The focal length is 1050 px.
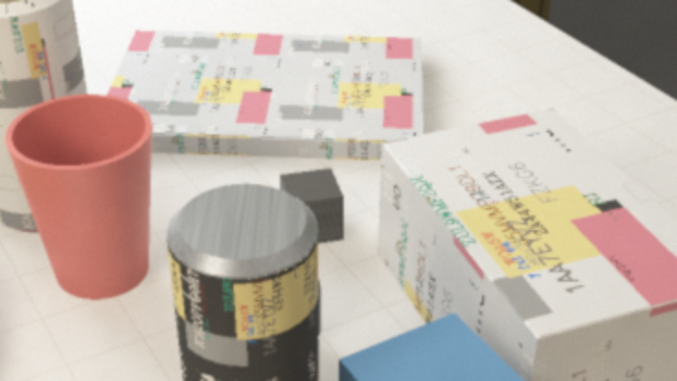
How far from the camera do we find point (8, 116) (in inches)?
21.01

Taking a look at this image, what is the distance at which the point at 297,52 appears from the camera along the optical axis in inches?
28.84

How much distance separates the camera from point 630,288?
437mm

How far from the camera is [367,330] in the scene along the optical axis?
0.518 metres

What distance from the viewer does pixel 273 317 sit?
0.360m
